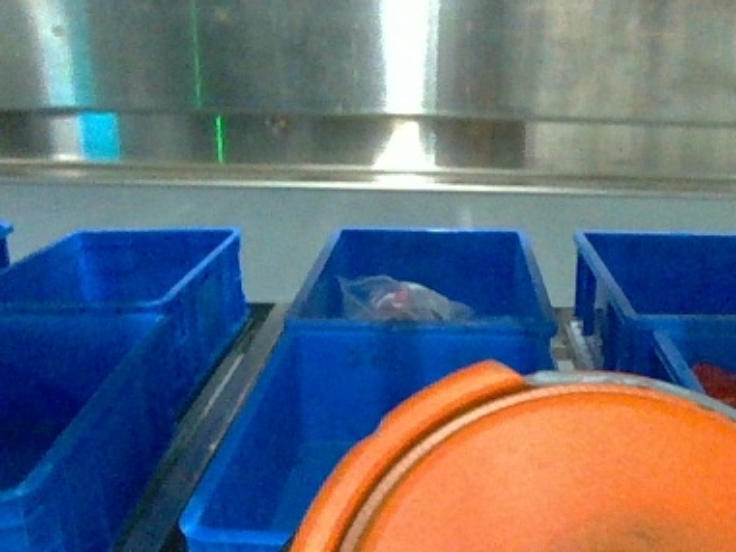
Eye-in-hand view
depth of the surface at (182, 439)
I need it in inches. I'd say 41.1 in.
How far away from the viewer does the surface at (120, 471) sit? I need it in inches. Around 33.1 in.
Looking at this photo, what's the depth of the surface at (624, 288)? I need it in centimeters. Roughly 136.0 cm from the viewpoint.
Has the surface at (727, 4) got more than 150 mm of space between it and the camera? Yes
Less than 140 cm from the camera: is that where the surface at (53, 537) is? Yes
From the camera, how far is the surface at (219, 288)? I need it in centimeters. 127.9 cm, roughly.
